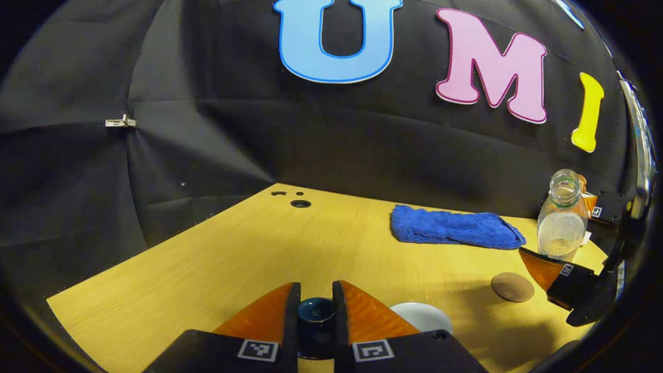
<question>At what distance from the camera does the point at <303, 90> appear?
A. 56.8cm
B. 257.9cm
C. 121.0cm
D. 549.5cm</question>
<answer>A</answer>
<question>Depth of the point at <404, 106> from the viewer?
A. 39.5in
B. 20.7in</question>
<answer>B</answer>
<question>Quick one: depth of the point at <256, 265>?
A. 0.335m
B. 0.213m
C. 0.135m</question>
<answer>A</answer>
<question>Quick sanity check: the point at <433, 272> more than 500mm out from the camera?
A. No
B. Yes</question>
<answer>A</answer>
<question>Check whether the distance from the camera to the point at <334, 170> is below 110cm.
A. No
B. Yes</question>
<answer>B</answer>
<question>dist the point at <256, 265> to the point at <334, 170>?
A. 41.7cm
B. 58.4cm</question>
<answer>A</answer>
